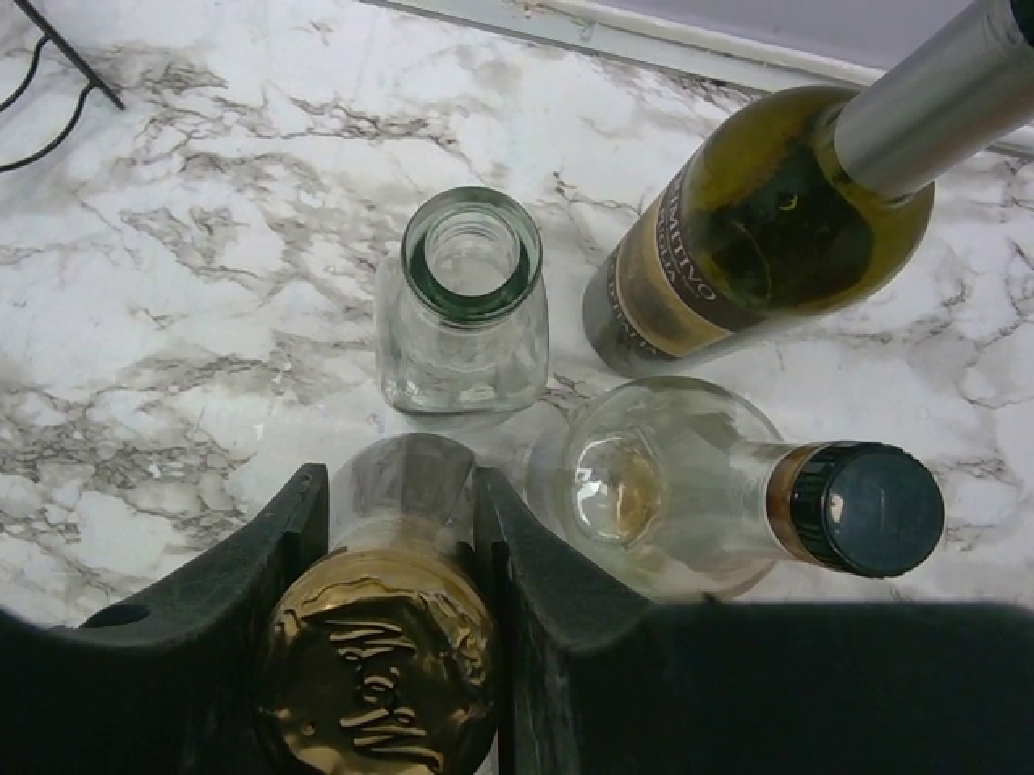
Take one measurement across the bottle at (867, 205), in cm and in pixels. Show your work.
True size ≈ 6.1 cm
Opposite edges: (813, 88), (897, 271)
Size in pixels = √((897 - 813)² + (271 - 88)²) = 201 px
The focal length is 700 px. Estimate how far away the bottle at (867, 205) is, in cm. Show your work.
Distance from the camera = focal length × true size / size in pixels = 700 × 6.1 / 201 = 21.2 cm
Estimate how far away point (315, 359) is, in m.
0.404
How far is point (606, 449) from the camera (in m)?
0.261
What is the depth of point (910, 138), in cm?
16.3
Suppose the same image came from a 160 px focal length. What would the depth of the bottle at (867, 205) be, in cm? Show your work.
Distance from the camera = focal length × true size / size in pixels = 160 × 6.1 / 201 = 4.9 cm
